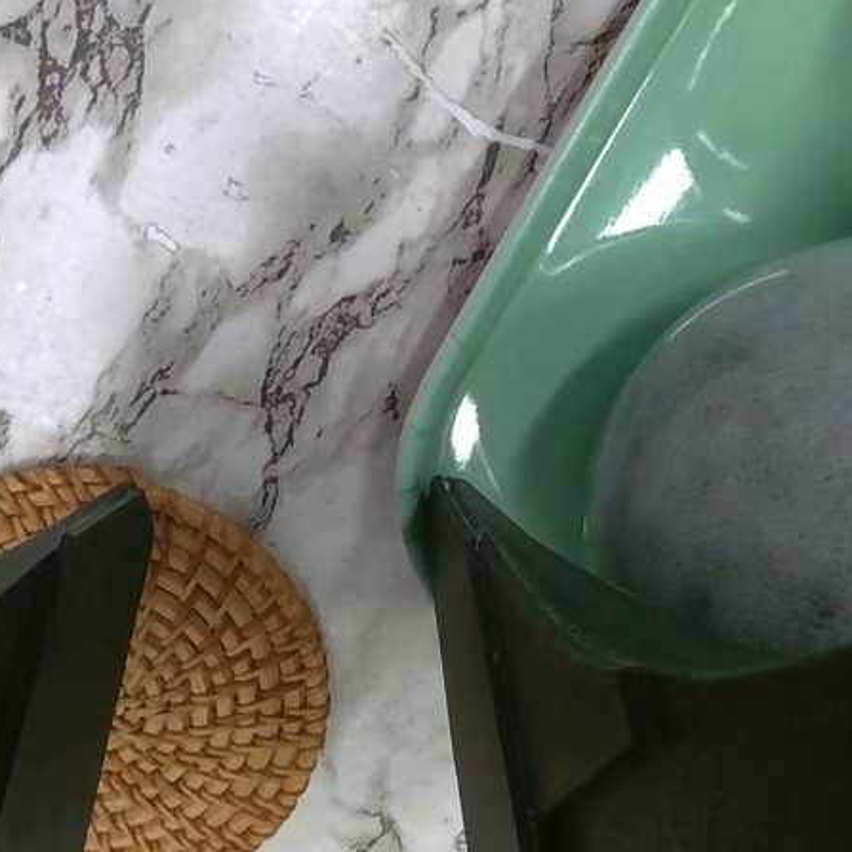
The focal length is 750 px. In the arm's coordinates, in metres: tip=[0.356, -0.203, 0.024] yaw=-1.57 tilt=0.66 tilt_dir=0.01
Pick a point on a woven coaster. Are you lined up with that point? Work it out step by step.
Woven coaster: pixel (220, 727)
Going straight down, the gripper lands at: (283, 481)
Gap right in the picture: about -0.015 m
Gap up in the picture: about -0.056 m
Picture right, in the arm's axes = (cos(yaw), sin(yaw)) = (cos(-1.57), sin(-1.57)) = (0.001, -1.000)
Picture up, in the arm's axes = (-sin(yaw), cos(yaw)) = (1.000, 0.001)
Move = gap right * picture right + gap up * picture up = -0.015 * (0.001, -1.000) + (-0.056) * (1.000, 0.001) = (-0.056, 0.015) m
New position = tip + move = (0.356, -0.203) + (-0.056, 0.015) = (0.300, -0.188) m
Distance to move = sqrt((-0.056)^2 + 0.015^2) = 0.058 m
Lined up (within 0.02 m)? 0.058 >= 0.02, so no
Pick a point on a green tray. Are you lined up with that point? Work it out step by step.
Green tray: pixel (744, 132)
Going straight down, the gripper lands at: (283, 481)
Gap right in the picture: about 0.086 m
Gap up in the picture: about 0.070 m
Picture right, in the arm's axes = (cos(yaw), sin(yaw)) = (cos(-1.57), sin(-1.57)) = (0.001, -1.000)
Picture up, in the arm's axes = (-sin(yaw), cos(yaw)) = (1.000, 0.001)
Move = gap right * picture right + gap up * picture up = 0.086 * (0.001, -1.000) + 0.070 * (1.000, 0.001) = (0.070, -0.086) m
New position = tip + move = (0.356, -0.203) + (0.070, -0.086) = (0.426, -0.289) m
Distance to move = sqrt(0.070^2 + (-0.086)^2) = 0.111 m
Lined up (within 0.02 m)? 0.111 >= 0.02, so no
